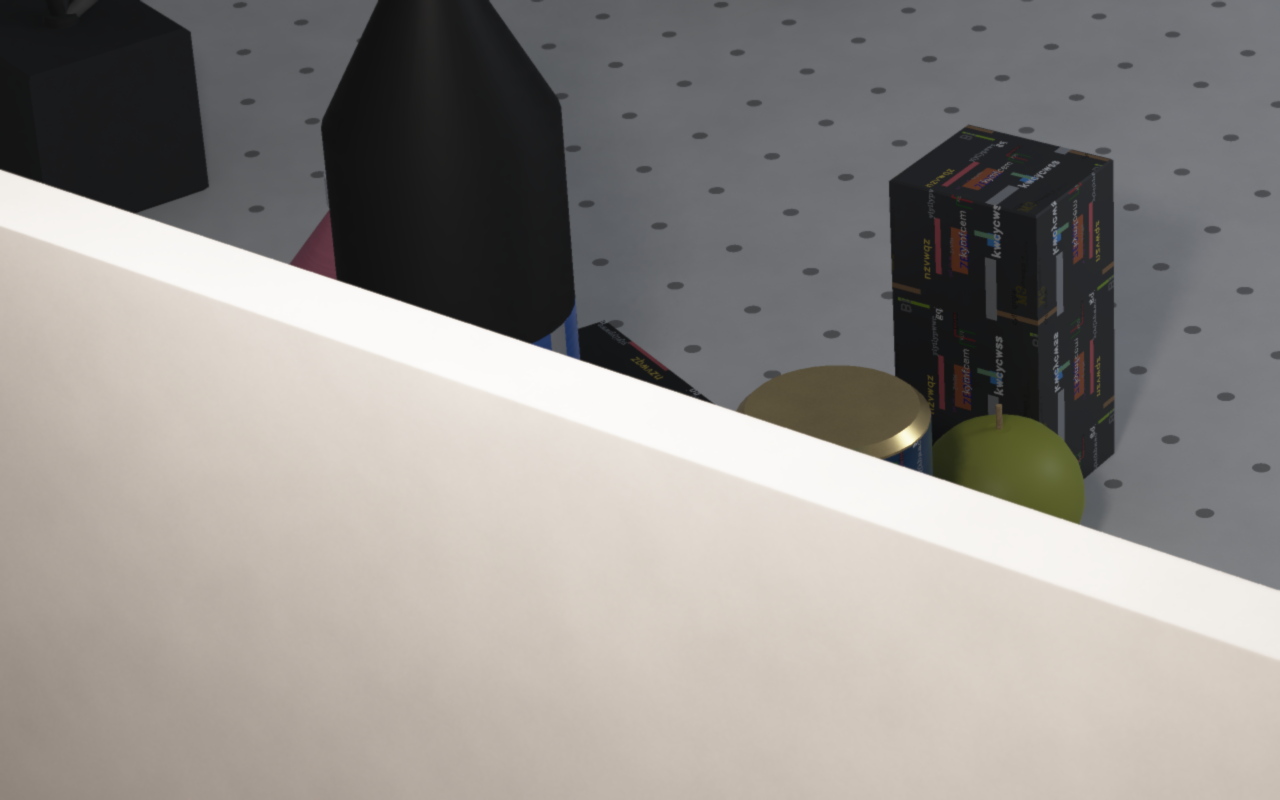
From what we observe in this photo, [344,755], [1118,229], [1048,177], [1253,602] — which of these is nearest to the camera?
[1253,602]

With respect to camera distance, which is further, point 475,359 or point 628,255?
point 628,255

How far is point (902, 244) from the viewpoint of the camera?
1.701 m

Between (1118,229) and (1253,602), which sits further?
(1118,229)

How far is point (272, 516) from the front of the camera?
909 mm

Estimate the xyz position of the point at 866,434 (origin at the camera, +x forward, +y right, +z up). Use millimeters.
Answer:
(1565, 84, -13)

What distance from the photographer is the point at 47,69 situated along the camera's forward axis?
1962mm

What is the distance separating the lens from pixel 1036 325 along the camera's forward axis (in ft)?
5.505

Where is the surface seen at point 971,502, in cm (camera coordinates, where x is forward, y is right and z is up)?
(79.8, 6.3, -1.9)

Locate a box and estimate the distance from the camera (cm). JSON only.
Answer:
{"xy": [1008, 286], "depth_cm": 167.8}

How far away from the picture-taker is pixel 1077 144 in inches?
79.73

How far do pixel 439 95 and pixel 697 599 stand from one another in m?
0.688

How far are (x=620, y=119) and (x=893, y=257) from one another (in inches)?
15.65

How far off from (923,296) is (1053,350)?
0.057 metres

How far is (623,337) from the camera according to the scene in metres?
1.800

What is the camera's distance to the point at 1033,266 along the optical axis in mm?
1666

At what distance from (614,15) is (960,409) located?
1.749ft

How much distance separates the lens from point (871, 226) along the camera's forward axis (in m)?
1.961
